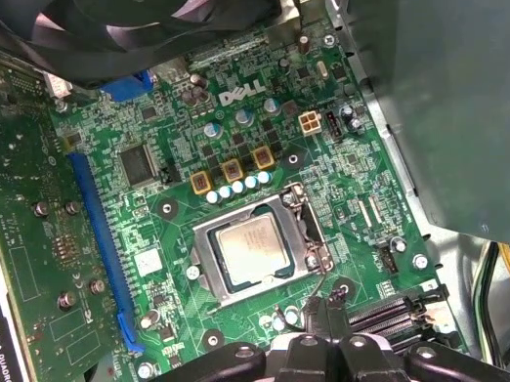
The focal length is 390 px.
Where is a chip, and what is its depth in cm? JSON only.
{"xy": [138, 164], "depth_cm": 21.6}
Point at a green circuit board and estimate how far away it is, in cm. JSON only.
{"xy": [155, 132], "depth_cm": 22.0}
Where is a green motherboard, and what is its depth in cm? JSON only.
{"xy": [248, 191], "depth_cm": 21.4}
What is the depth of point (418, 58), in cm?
14.5
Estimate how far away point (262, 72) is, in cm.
22.2
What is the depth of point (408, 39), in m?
0.148
